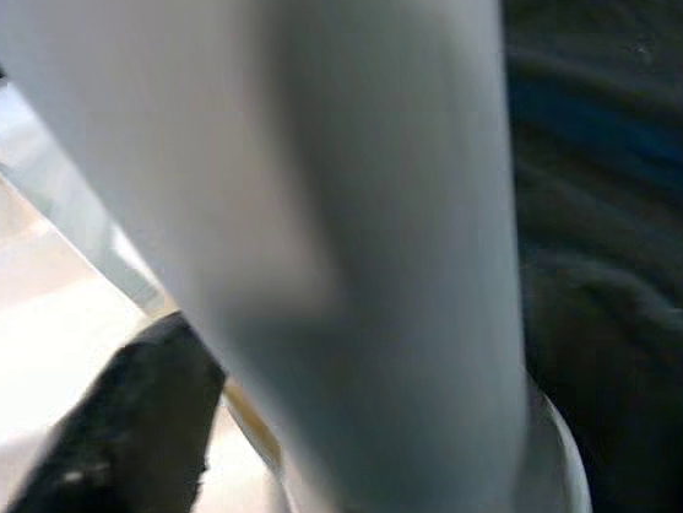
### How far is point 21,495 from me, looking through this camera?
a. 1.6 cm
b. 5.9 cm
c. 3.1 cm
b. 5.9 cm

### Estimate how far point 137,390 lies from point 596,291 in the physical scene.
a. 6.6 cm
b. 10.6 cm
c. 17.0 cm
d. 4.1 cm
a. 6.6 cm

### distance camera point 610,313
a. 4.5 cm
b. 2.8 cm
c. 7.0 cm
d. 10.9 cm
c. 7.0 cm

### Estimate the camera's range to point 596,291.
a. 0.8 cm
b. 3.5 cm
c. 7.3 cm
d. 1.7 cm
c. 7.3 cm

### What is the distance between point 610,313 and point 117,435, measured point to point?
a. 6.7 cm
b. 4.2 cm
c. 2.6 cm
a. 6.7 cm

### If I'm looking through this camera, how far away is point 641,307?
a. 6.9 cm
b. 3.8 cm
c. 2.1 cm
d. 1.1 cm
a. 6.9 cm

